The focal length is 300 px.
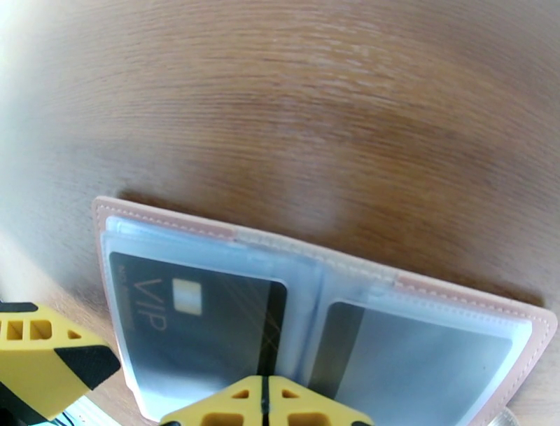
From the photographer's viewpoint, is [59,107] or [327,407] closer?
[327,407]

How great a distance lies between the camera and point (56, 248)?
124 millimetres

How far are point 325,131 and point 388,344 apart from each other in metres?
0.055

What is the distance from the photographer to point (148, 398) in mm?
105

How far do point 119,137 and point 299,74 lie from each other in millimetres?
64

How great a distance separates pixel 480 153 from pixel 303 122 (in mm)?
43

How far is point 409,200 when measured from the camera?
0.207 feet

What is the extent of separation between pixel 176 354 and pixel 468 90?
11.4cm

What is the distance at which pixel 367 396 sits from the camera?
75 millimetres

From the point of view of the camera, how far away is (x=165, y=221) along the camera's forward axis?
0.272 feet

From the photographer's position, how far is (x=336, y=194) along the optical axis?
69mm

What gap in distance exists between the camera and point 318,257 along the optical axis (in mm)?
71

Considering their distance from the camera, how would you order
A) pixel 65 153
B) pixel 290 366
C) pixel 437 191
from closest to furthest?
pixel 437 191, pixel 290 366, pixel 65 153

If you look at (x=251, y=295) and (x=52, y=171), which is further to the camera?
(x=52, y=171)

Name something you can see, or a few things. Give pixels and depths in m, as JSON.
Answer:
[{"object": "card holder", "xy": [462, 293], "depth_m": 0.061}]

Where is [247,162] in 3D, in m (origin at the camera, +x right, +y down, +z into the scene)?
(-0.007, -0.018, 0.074)

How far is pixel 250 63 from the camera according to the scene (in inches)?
2.56

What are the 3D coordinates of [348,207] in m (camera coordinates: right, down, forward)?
(0.018, -0.006, 0.069)
